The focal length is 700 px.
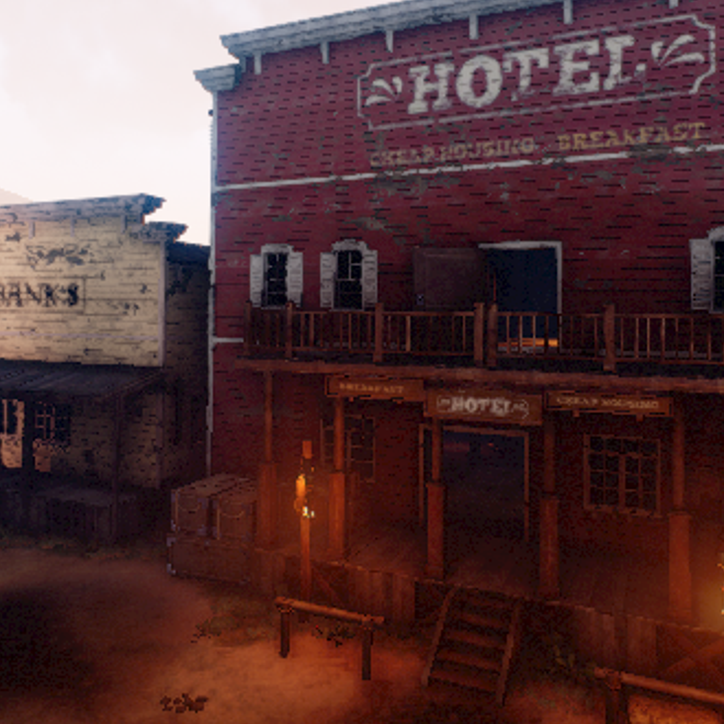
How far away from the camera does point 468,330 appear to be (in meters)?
15.3

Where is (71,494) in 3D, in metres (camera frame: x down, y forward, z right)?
(3.35, 18.30, -7.53)

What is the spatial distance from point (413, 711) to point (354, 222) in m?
10.1

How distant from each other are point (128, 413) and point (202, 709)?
10.3 m

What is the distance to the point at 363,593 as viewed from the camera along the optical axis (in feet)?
45.3

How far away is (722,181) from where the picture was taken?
13.5 metres

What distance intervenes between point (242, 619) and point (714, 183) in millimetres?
12260

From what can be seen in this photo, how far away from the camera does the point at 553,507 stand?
40.8 ft

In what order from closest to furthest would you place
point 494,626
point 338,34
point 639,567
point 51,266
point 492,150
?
1. point 494,626
2. point 639,567
3. point 492,150
4. point 338,34
5. point 51,266

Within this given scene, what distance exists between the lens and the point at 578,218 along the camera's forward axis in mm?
14550

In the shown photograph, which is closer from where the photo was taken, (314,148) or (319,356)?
(319,356)

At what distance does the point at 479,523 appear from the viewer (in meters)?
16.7

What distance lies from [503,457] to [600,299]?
420 inches

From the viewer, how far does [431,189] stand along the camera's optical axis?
15.7m

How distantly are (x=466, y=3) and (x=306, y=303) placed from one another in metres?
7.82

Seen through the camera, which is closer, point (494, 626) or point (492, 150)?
point (494, 626)

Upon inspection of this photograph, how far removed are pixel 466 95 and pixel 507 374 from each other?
6940 mm

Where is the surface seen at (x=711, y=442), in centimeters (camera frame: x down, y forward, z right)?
(144, 1394, 664)

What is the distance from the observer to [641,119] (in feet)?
45.7

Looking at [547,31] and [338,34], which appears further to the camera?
[338,34]

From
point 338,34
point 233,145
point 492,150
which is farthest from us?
point 233,145

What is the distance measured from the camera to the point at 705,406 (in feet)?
45.8

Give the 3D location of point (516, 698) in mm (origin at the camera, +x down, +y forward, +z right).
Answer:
(4991, 11328, 2303)
